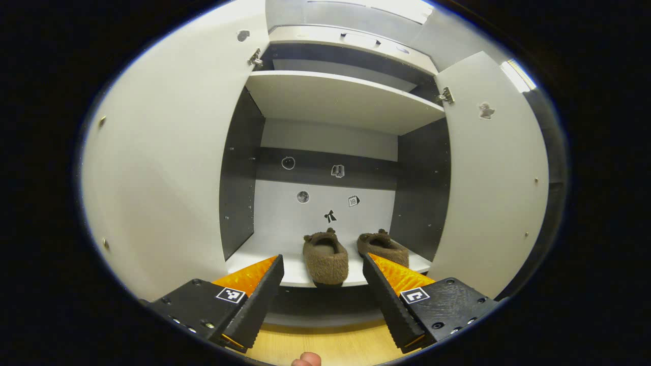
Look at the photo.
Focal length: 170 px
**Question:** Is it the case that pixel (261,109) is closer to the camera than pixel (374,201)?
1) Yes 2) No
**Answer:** 1

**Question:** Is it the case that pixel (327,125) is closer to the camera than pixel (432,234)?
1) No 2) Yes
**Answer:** 1

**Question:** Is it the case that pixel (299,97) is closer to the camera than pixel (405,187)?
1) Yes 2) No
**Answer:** 1

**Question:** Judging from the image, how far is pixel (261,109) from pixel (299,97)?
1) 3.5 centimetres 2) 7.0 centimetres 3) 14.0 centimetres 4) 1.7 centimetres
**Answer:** 3

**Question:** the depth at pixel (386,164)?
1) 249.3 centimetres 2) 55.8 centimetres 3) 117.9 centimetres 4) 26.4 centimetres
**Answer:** 2

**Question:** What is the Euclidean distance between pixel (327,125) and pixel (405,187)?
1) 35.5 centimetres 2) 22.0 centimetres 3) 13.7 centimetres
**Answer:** 1

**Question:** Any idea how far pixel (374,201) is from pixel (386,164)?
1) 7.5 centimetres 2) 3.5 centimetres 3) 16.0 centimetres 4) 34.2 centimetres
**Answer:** 3

